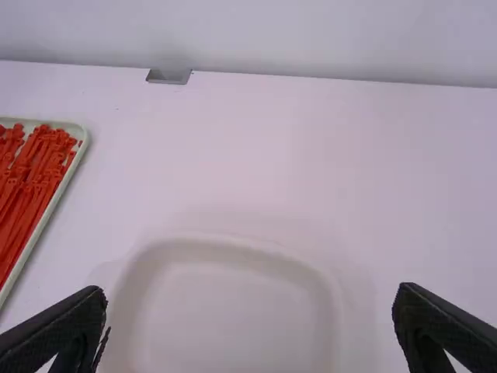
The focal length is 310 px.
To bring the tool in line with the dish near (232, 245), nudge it left.
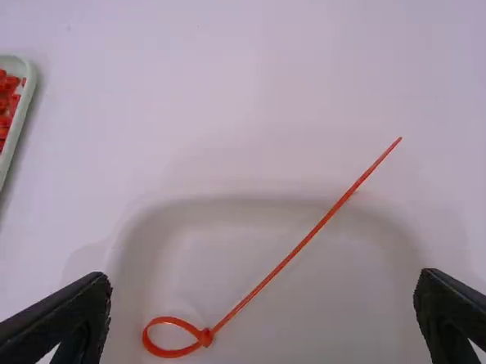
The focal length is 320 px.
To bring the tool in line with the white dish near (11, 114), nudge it left.
